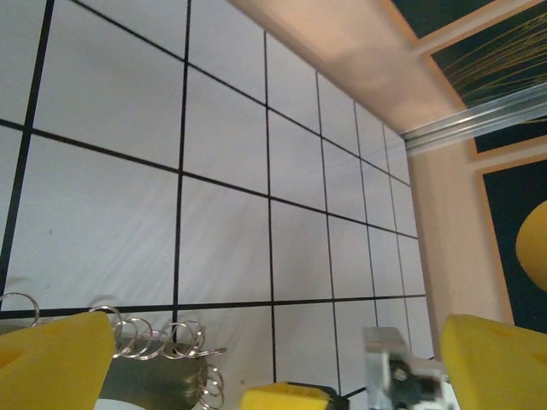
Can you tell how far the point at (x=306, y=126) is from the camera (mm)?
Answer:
Roughly 408 mm from the viewpoint.
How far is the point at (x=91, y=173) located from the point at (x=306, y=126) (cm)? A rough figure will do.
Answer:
Around 26 cm, point to point.
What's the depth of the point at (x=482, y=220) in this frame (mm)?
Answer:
622 mm, roughly.
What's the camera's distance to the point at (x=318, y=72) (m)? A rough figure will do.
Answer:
Roughly 0.46 m from the viewpoint.
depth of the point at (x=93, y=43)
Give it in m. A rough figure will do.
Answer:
Maybe 0.23 m.
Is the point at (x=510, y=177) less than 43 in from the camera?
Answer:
yes
